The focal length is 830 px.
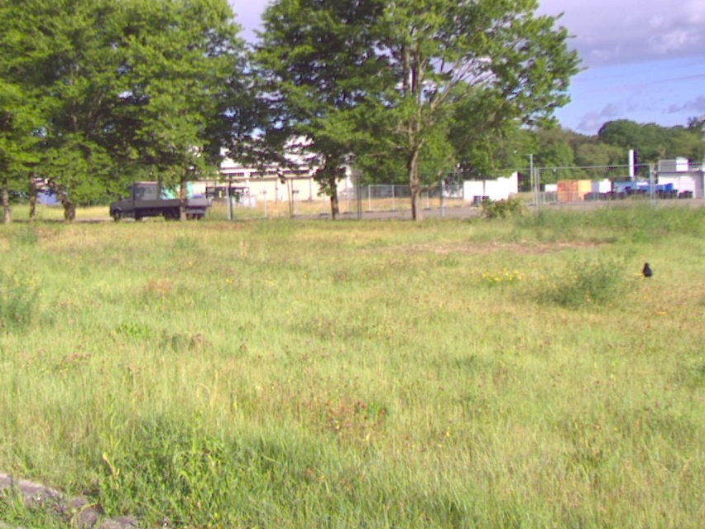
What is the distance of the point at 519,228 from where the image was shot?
24066mm

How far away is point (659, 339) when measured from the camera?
8.57 meters

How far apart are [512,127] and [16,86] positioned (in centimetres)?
2114

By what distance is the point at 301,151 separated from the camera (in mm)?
28498

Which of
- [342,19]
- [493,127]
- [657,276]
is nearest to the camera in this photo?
[657,276]

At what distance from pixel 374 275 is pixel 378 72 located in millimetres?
15709

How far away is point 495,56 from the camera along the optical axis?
94.8ft

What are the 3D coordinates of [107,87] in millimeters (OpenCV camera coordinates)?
(-9491, -6694, 30830)

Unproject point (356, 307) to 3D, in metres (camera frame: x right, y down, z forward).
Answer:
(0.02, 0.50, 10.27)

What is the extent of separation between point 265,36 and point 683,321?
2166cm

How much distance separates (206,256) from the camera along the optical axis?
16.4m

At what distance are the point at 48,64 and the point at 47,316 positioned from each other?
1210 inches

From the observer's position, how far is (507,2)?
2577 cm

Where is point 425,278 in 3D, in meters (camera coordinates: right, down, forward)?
(1.02, 0.18, 12.57)

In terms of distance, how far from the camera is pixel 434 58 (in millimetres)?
24412

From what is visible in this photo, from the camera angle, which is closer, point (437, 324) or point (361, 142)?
point (437, 324)

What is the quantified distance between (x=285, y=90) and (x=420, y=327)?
807 inches

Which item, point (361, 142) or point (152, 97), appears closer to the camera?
point (361, 142)

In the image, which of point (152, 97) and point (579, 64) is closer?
point (579, 64)

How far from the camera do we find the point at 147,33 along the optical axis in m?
32.1

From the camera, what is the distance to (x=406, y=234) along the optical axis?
79.0 feet

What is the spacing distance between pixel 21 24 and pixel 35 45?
2.99m

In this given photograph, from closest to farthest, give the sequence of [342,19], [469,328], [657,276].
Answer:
[469,328] → [657,276] → [342,19]
